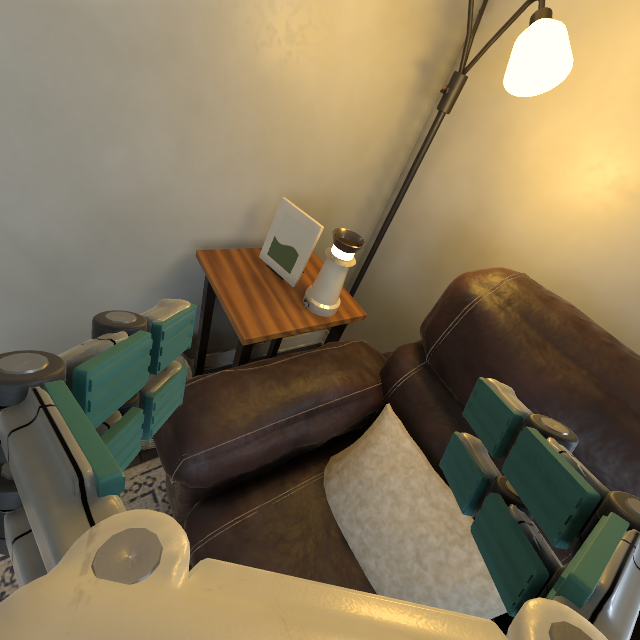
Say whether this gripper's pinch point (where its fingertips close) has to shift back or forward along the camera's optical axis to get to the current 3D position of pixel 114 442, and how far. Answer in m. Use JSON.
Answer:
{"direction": "back", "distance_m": 0.048}

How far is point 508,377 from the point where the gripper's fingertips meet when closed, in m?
0.627

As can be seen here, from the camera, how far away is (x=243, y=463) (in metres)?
0.685

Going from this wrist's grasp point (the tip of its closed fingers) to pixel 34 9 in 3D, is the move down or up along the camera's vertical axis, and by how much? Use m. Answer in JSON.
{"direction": "up", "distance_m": 0.554}

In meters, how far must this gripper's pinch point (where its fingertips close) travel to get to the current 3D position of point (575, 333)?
0.687

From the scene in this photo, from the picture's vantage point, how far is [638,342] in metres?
0.809

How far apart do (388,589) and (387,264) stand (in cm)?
107.8

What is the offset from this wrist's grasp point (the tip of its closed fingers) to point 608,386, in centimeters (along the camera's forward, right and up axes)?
(43.7, 50.0, -8.6)

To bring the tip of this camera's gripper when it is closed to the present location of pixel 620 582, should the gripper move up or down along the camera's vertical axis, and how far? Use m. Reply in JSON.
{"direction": "down", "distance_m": 0.018}

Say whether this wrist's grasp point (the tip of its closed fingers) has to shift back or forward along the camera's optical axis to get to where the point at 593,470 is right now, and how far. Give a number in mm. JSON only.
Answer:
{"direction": "forward", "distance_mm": 418}

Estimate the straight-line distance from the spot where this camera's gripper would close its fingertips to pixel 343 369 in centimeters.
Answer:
73.5

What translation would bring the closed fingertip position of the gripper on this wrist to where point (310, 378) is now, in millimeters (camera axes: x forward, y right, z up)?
(666, -26, -112)

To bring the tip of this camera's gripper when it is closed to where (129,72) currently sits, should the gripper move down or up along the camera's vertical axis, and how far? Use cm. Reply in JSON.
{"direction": "up", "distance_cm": 53.4}

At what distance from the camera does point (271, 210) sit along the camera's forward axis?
3.599ft

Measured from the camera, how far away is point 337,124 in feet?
3.286

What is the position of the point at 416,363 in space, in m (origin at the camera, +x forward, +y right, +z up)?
(0.872, 0.252, -0.113)

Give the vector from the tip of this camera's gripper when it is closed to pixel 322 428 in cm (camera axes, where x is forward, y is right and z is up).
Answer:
(66.0, 0.3, -23.1)

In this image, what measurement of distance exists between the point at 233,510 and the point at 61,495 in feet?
2.617

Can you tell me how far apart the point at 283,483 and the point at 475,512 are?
764 mm

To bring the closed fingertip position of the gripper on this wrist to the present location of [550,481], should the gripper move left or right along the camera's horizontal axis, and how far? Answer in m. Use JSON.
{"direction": "right", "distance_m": 0.062}
